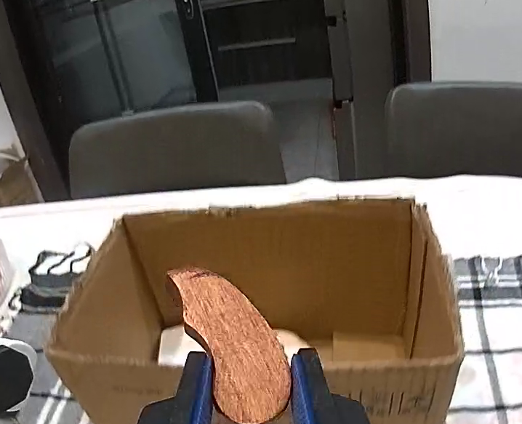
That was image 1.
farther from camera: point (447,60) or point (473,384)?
Point (447,60) is more distant.
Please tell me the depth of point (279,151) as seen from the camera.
That's 26.0 in.
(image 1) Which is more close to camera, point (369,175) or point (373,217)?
Point (373,217) is closer to the camera.
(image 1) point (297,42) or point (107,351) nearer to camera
That would be point (107,351).
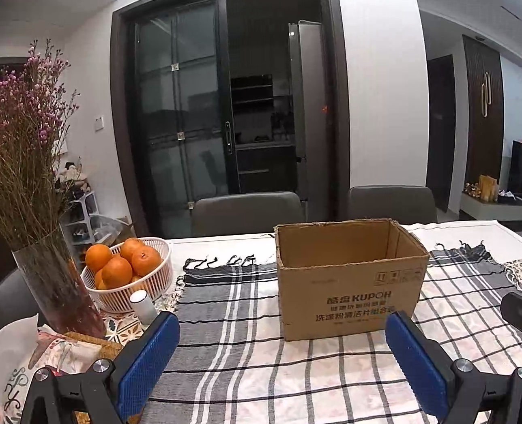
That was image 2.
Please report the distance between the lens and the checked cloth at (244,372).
12.8 in from the camera.
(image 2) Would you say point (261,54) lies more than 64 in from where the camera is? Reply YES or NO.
YES
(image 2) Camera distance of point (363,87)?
Close to 52.5 in.
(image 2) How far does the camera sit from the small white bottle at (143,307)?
I'd say 16.2 in.
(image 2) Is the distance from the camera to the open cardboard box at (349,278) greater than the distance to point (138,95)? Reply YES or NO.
NO
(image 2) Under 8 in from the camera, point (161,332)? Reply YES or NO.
YES
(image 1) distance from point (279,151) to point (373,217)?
Around 14.1 in.
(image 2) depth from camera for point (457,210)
92.7 in or so.
